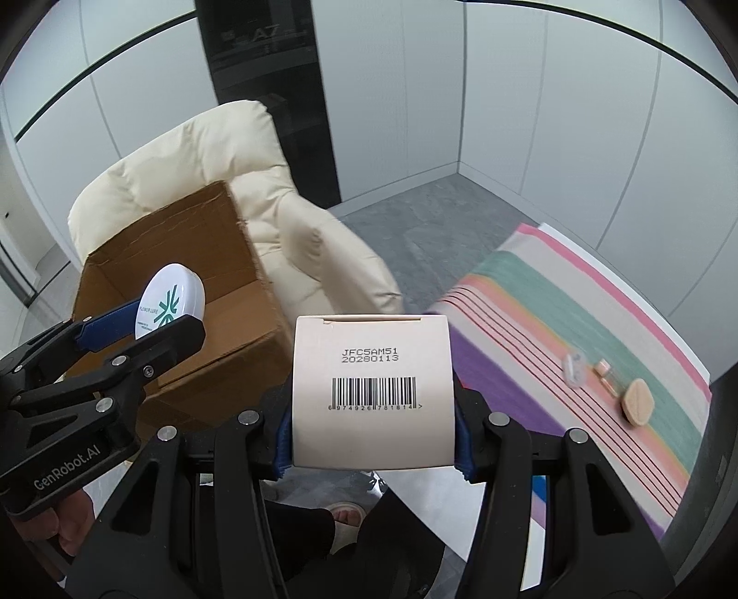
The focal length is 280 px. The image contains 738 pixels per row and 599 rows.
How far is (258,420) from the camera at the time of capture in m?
0.074

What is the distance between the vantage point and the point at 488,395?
1.032ft

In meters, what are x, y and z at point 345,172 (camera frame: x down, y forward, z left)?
(-0.513, 1.158, 0.105)

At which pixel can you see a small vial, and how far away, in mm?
(608,374), 285 mm

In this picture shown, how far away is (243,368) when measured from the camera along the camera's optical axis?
7.71 inches

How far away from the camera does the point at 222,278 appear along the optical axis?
1.564 ft

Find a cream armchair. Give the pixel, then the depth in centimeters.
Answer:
[208,175], 49.3 centimeters

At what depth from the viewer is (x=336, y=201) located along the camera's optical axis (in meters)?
1.239

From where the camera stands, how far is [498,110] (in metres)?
1.041

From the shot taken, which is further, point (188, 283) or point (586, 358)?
point (586, 358)

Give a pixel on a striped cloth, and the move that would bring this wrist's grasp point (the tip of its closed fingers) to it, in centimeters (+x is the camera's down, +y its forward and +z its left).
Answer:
(554, 331), offset (2.5, 22.7, -27.3)

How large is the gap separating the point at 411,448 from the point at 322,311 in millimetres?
409

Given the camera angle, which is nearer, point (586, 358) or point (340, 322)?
point (340, 322)

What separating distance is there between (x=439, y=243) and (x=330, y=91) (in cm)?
75.7

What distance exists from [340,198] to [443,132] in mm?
652

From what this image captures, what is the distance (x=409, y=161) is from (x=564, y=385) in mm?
1261

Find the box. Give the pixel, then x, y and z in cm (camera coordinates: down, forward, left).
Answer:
[222, 322], at (5.7, 45.6, 26.3)

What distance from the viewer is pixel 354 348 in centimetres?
8.8

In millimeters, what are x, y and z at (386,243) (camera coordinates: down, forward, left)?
(-200, 1181, -69)

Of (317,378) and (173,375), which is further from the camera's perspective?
(173,375)

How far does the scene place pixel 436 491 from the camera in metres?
0.250

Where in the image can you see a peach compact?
[638, 402]

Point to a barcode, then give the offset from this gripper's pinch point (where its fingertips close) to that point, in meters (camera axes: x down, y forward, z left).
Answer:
[371,392], offset (-0.006, -0.047, 0.000)
